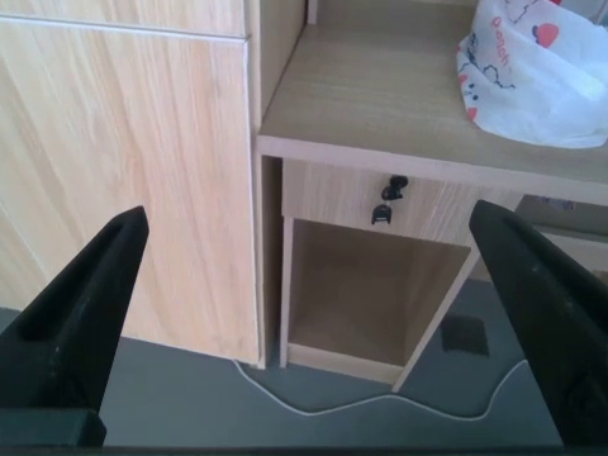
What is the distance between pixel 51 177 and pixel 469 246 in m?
0.606

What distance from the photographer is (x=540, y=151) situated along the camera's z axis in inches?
19.62

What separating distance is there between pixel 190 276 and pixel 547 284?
0.672m

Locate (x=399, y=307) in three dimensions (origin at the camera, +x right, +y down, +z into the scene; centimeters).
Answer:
(22.3, 19.1, 99.8)

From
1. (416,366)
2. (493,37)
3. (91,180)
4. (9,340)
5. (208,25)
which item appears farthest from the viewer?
(416,366)

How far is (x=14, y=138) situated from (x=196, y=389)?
667 millimetres

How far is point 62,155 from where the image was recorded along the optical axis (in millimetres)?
549

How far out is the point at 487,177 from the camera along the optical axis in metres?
0.479

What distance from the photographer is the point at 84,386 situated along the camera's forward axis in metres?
0.084

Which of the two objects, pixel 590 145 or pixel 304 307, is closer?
pixel 590 145

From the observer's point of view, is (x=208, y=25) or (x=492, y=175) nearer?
(x=208, y=25)

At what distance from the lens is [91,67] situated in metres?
0.449

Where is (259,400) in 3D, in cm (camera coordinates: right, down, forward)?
(-10.6, 40.6, 94.8)

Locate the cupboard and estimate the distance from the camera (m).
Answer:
[91,165], 0.554 m

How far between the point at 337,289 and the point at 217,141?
1.992 feet

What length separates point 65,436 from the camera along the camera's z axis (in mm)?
59

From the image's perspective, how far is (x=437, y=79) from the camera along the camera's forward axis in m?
0.589

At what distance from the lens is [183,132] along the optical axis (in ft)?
1.628
